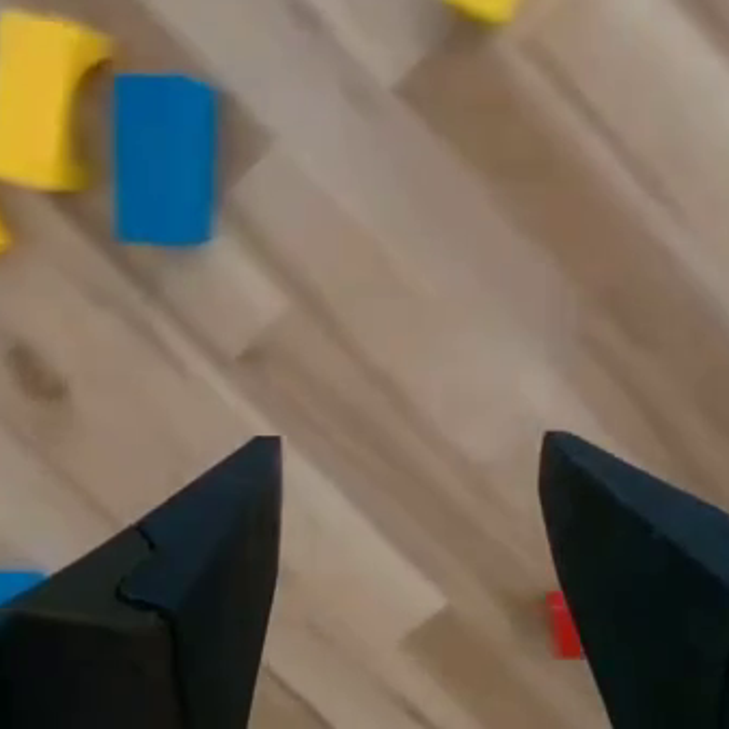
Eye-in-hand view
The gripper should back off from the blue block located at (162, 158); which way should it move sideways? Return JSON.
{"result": "right"}

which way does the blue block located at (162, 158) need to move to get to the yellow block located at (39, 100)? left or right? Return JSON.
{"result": "left"}

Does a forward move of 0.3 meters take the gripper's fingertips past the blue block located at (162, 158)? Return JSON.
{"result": true}

